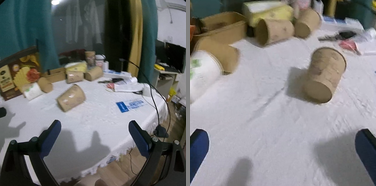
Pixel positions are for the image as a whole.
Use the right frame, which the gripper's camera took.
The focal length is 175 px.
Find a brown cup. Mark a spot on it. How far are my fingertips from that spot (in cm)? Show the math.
Where the fingertips would meet: pixel (280, 125), depth: about 13.1 cm
Brown cup: pixel (324, 75), depth: about 27.7 cm
Ahead = object depth - fingertip depth = 27.7 - 13.1 = 14.6 cm
Right of the fingertips: about 7.1 cm
Down from the fingertips: about -4.2 cm
Straight-line distance = sqrt(ahead^2 + right^2 + down^2) = sqrt(14.6^2 + 7.1^2 + (-4.2)^2) = 16.8 cm
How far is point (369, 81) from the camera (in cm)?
35.4
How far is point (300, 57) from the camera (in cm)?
41.6
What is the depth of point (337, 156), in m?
0.224
